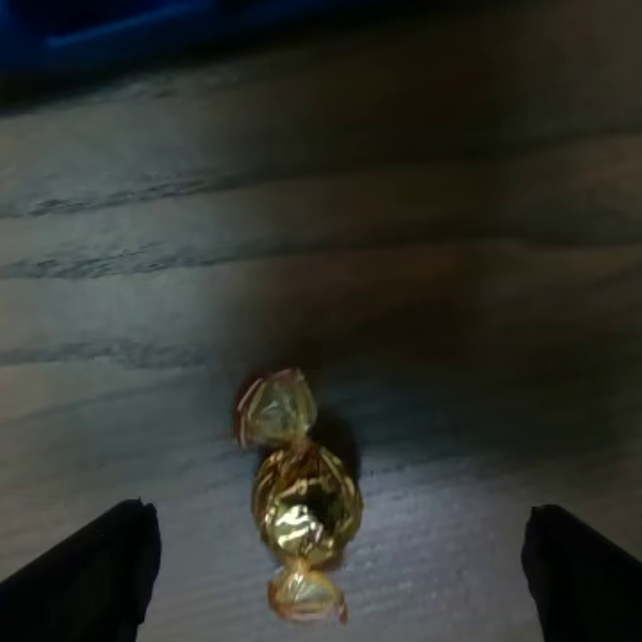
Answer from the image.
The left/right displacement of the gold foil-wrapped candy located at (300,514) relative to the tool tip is 1.0 cm left.
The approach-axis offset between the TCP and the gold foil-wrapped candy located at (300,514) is 1.0 cm.
